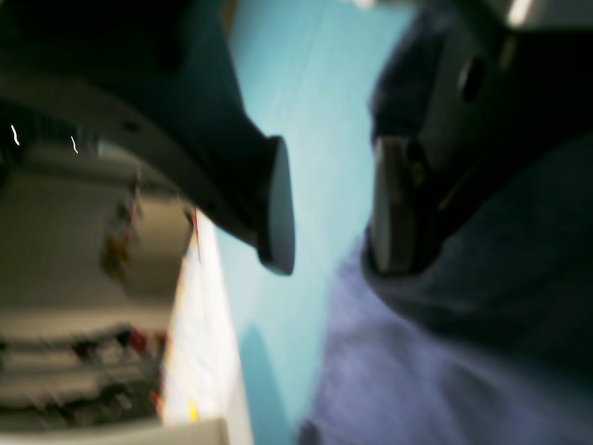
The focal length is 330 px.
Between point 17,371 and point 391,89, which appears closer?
point 391,89

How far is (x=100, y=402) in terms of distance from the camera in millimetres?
1287

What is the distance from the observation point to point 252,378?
39.0 cm

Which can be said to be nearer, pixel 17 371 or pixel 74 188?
pixel 17 371

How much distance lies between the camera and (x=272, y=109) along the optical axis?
428 mm

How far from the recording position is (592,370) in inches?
3.55

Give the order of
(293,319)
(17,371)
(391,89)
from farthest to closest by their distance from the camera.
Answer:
(17,371) > (293,319) > (391,89)

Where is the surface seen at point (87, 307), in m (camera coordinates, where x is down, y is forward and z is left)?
(0.817, 3.485, 1.985)

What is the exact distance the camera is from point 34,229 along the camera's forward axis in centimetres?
372.7

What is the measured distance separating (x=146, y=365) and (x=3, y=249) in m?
3.014

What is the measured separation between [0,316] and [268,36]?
3859 millimetres

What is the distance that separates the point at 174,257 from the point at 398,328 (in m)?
3.968

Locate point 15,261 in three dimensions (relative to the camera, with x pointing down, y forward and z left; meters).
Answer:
(0.367, 3.502, 2.651)

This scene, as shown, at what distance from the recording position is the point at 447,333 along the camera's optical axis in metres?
0.131

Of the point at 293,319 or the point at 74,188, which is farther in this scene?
the point at 74,188

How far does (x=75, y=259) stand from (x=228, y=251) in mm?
3801

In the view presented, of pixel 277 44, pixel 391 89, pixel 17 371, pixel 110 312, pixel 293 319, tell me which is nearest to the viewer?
pixel 391 89

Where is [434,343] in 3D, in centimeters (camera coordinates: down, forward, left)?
(5.4, 14.3, -6.2)

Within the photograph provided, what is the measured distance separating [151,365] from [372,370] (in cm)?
149.7

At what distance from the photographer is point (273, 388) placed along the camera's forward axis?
0.328 meters

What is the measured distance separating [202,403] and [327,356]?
480 millimetres

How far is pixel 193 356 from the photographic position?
74.9cm

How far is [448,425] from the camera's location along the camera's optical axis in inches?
5.56
